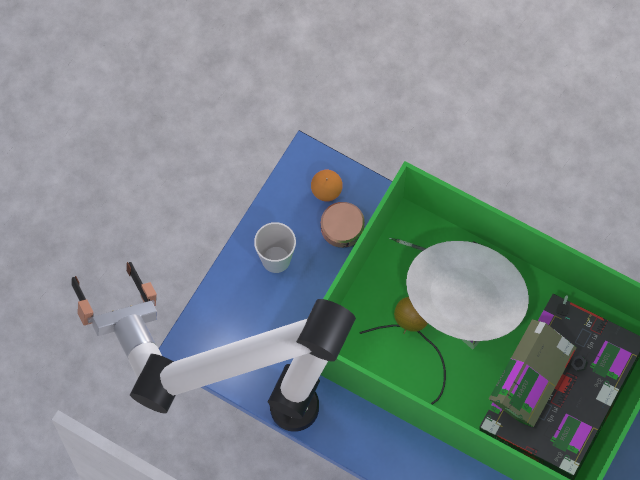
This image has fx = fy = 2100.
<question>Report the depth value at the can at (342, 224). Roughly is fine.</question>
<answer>Close to 4.1 m.</answer>
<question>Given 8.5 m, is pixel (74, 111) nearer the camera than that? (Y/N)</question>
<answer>Y</answer>
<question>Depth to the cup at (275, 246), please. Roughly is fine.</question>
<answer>I'd estimate 4.1 m.</answer>
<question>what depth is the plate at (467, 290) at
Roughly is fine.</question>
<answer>The camera is 3.9 m from the plate at (467, 290).</answer>
